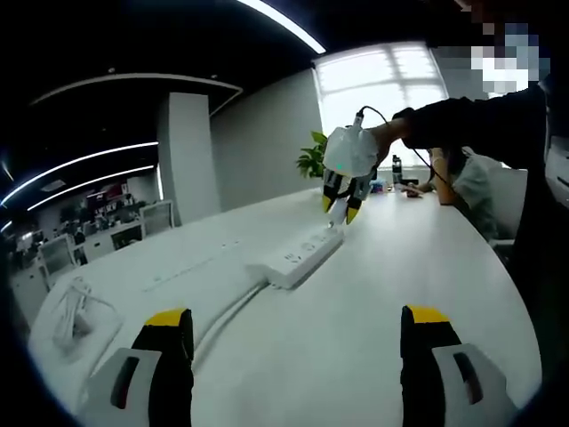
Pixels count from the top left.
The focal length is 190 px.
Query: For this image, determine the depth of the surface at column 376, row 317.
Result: about 171 mm
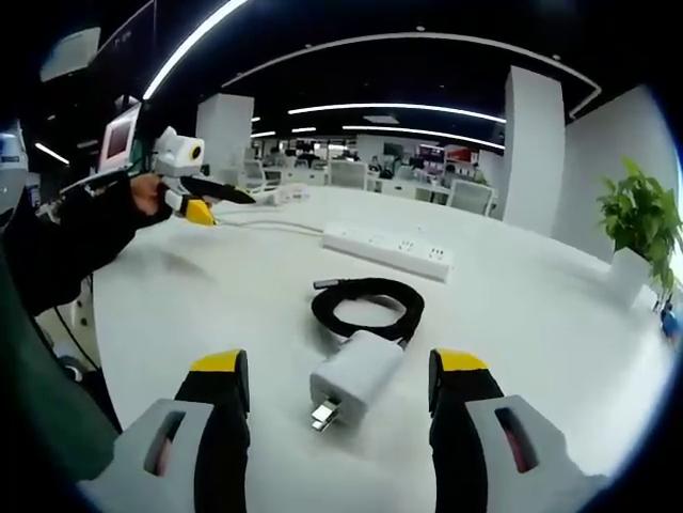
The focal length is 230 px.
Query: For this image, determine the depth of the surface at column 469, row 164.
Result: about 4553 mm
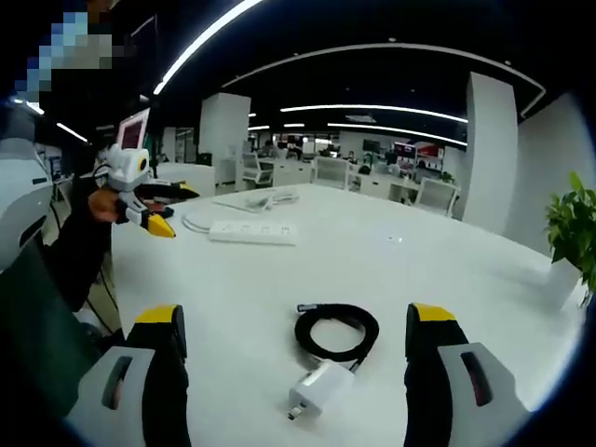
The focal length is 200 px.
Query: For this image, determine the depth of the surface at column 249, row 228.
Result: about 468 mm
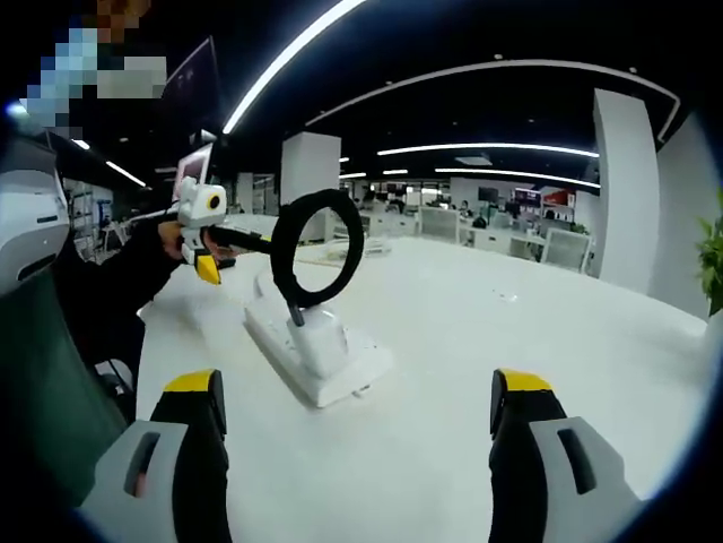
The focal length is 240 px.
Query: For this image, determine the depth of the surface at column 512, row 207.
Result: about 4103 mm
